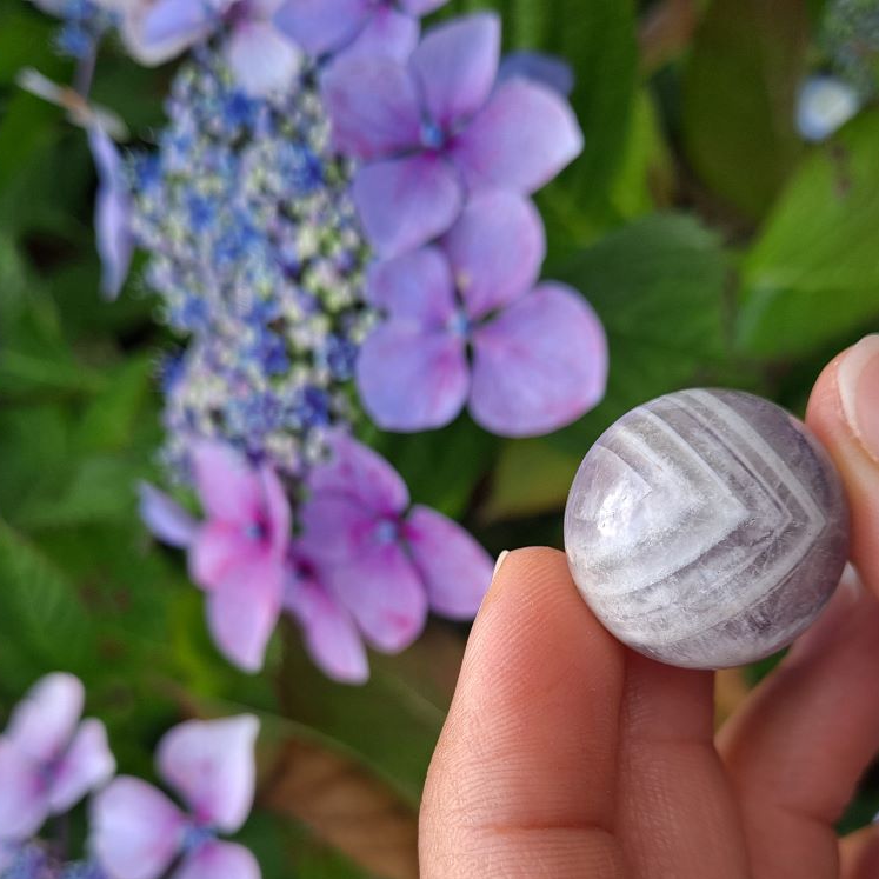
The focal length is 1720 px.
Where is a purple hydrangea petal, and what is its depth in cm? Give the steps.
Location: (112, 214)
Opposite edges: (95, 125), (117, 297)
Apparent size = √((117 - 95)² + (297 - 125)²) = 173 px
True size ≈ 2.3 cm
Distance from the camera = focal length × true size / apparent size = 1720 × 2.3 / 173 = 22.9 cm
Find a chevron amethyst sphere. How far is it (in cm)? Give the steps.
Location: (707, 527)
Opposite edges: (566, 544), (846, 511)
Apparent size = √((846 - 566)² + (544 - 511)²) = 282 px
True size ≈ 2.7 cm
Distance from the camera = focal length × true size / apparent size = 1720 × 2.7 / 282 = 16.5 cm
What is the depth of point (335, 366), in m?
0.202
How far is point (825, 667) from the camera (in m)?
0.207
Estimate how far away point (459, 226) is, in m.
0.201
